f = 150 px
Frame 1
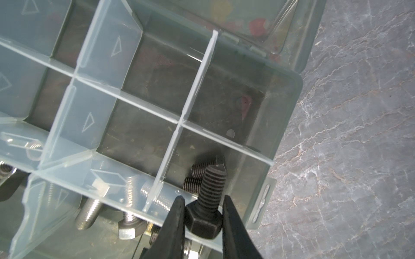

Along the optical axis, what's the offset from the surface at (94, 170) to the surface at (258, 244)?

Approximately 4.4 cm.

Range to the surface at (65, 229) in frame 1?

Approximately 15.2 cm.

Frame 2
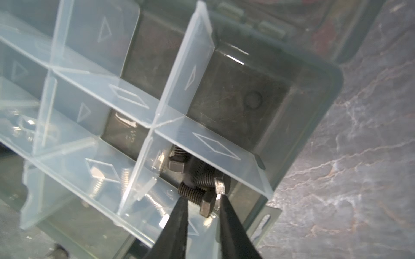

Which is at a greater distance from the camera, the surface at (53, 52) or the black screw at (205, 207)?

The black screw at (205, 207).

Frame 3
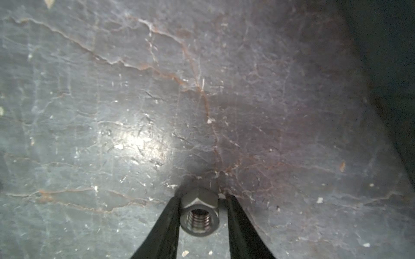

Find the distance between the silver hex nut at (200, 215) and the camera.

Approximately 9.5 cm.

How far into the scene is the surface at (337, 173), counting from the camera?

Approximately 9.0 cm.

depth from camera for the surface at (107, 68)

Approximately 7.8 cm.

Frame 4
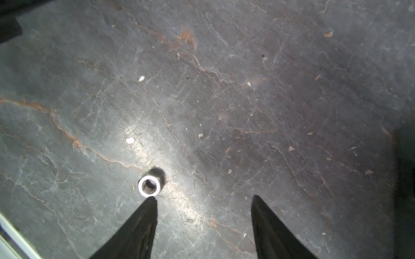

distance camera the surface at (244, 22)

Approximately 14.2 cm.

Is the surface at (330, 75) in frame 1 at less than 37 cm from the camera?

Yep.

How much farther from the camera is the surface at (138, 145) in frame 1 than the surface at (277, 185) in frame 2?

7.3 cm.

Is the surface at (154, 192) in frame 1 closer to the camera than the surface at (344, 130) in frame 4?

Yep.

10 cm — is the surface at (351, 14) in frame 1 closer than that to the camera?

Nope.

